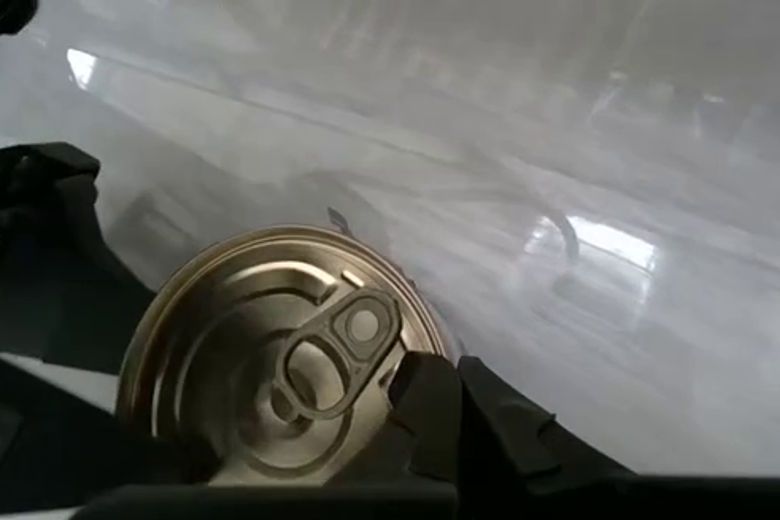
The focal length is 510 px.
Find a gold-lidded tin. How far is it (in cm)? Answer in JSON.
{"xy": [256, 376], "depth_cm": 13.5}
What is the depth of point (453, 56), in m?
0.149
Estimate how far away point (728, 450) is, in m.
0.113
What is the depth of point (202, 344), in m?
0.136
